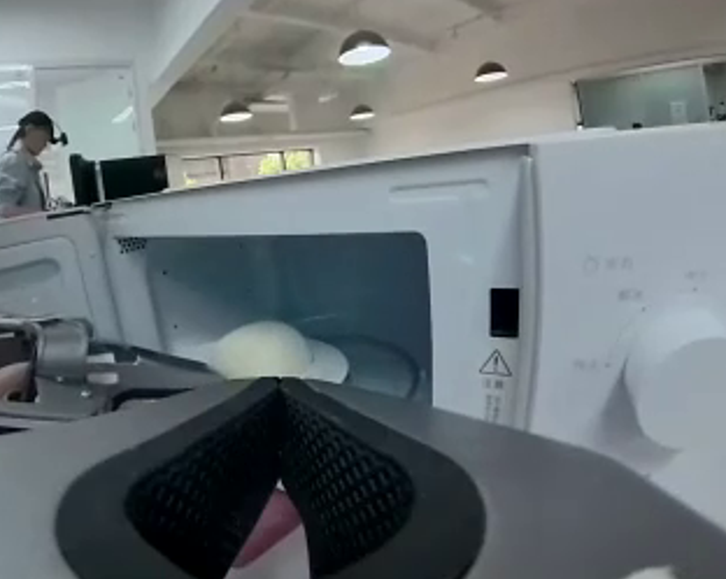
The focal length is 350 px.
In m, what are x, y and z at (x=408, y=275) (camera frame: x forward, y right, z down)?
(0.451, 0.057, -0.017)

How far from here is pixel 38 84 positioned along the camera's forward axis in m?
1.76

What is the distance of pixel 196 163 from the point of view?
4108 millimetres

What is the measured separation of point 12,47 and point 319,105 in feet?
14.37

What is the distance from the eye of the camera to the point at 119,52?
6.935 feet

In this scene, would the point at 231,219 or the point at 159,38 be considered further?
the point at 159,38

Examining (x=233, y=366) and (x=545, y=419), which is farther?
(x=233, y=366)

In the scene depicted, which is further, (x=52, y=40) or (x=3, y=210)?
(x=52, y=40)

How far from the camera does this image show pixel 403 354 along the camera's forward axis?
41.2 cm

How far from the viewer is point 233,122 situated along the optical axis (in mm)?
4408

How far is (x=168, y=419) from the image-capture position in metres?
0.08

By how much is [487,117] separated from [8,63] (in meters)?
5.89

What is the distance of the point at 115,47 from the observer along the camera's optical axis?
6.796 feet

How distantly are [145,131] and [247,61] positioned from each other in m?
2.54

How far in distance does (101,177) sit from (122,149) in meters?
1.67

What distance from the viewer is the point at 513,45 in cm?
430.8

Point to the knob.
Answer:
(682, 373)

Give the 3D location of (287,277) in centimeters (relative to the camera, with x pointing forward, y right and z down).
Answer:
(52.4, -11.2, -1.5)
